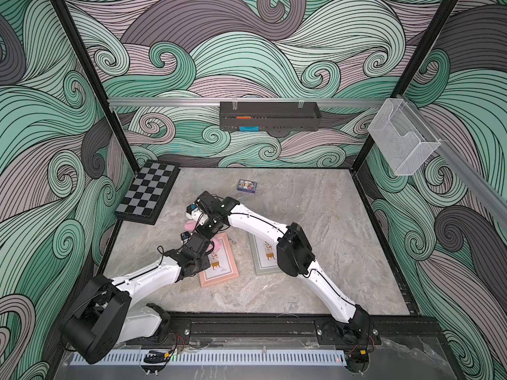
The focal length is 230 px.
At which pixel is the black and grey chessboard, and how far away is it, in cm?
(143, 202), 104.6 cm
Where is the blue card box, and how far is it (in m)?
(244, 186), 1.140 m
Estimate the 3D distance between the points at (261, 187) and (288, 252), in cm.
59.9
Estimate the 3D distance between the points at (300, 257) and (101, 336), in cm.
47.4
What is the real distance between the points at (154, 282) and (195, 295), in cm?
34.5
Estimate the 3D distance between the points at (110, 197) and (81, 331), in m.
0.716
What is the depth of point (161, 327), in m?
0.650
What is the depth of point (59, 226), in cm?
73.1
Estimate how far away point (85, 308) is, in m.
0.427
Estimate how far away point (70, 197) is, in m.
0.779
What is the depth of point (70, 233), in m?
0.788
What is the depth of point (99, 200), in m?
0.955
